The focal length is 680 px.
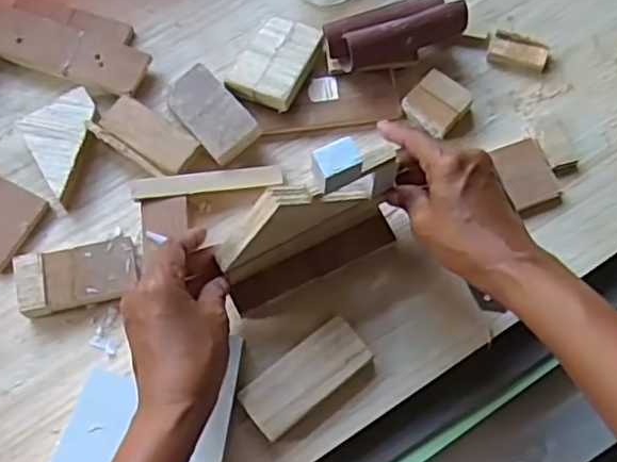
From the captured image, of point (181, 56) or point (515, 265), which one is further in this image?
point (181, 56)

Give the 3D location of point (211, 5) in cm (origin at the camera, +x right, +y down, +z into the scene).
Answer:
(-8.4, -19.6, 58.5)

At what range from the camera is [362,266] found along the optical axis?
50.1 centimetres

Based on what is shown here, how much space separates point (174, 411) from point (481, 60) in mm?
373

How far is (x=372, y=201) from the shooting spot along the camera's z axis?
47.9 cm

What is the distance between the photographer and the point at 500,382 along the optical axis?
49.8 centimetres

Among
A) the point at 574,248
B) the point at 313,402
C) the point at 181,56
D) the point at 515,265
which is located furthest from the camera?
the point at 181,56

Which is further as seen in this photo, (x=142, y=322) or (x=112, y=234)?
(x=112, y=234)

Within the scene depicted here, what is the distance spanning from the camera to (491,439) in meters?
0.510

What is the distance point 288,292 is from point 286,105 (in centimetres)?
14.5

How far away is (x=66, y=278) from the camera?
48.2cm

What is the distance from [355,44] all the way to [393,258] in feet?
0.538

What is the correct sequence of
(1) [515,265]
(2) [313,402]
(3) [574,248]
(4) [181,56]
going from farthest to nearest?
(4) [181,56], (3) [574,248], (2) [313,402], (1) [515,265]

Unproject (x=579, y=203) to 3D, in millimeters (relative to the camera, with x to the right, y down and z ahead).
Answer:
(203, -21, 517)

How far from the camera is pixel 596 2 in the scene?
0.579 m

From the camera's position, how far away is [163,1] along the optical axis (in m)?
0.588

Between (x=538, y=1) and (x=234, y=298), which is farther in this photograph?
(x=538, y=1)

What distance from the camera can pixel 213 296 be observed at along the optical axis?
424mm

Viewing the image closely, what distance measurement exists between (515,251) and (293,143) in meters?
0.205

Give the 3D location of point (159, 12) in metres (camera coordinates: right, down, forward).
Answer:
(-0.130, -0.190, 0.584)

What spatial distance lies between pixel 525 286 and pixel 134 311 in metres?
0.226

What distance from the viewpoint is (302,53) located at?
0.538m

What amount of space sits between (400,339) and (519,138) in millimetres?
184
